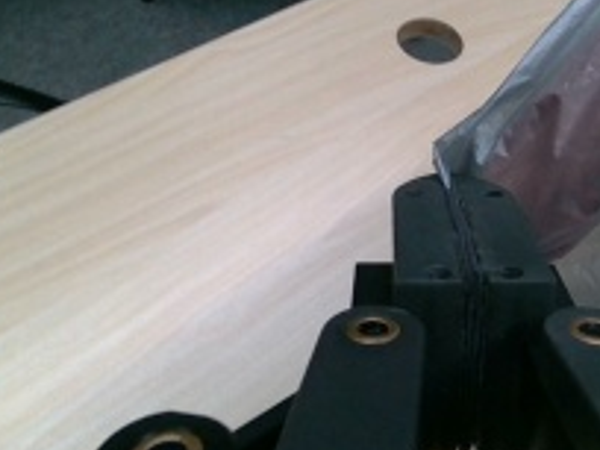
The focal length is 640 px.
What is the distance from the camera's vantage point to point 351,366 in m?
0.07

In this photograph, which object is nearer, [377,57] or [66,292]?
[66,292]

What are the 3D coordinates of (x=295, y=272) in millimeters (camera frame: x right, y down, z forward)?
(-1, 25, 353)

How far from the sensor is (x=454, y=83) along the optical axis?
0.44 meters

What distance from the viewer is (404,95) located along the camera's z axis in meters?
0.43

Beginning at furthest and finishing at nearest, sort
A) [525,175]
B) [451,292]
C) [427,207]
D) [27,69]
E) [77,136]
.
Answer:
[27,69], [77,136], [525,175], [427,207], [451,292]

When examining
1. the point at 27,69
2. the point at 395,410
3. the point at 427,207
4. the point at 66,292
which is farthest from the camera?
the point at 27,69

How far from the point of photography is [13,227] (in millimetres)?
365

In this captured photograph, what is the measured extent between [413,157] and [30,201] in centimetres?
22.1

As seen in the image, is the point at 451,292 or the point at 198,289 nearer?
the point at 451,292

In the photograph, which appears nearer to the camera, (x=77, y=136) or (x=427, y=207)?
(x=427, y=207)

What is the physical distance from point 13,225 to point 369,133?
0.685 ft

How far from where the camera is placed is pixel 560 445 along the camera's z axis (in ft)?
0.23

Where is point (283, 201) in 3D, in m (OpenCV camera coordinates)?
(-0.008, -0.014, 0.378)

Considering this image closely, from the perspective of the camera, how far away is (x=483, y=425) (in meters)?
0.09

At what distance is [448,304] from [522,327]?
10 millimetres

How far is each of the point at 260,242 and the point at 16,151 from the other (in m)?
0.15

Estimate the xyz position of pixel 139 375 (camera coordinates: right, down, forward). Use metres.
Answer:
(-0.074, 0.071, 0.321)

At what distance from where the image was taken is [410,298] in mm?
84

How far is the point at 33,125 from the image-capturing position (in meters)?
0.40

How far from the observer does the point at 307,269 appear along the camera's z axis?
0.35 metres

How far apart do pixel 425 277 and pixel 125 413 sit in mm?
259

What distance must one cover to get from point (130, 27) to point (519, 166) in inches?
53.87
